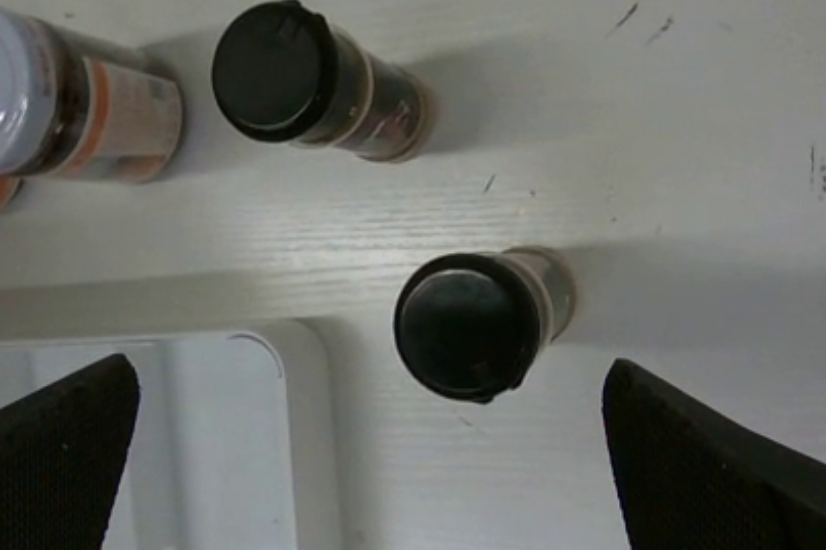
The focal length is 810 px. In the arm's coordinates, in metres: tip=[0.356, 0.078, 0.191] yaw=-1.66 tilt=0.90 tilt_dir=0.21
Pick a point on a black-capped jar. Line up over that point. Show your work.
Black-capped jar: at (295, 80)
Spot straight below the gripper: (471, 338)
Gap right in the picture ≈ -0.053 m
Gap up in the picture ≈ 0.072 m
Picture right, in the arm's axes = (cos(yaw), sin(yaw)) = (cos(-1.66), sin(-1.66)) = (-0.089, -0.996)
Picture up, in the arm's axes = (-sin(yaw), cos(yaw)) = (0.996, -0.089)
Move = gap right · picture right + gap up · picture up = -0.053 · (-0.089, -0.996) + 0.072 · (0.996, -0.089) = (0.076, 0.046) m
New position = tip + move = (0.356, 0.078) + (0.076, 0.046) = (0.432, 0.124) m
Length of the move = √(0.076² + 0.046²) = 0.089 m
Lined up to begin with (within 0.02 m)? 0.089 ≥ 0.02, so no
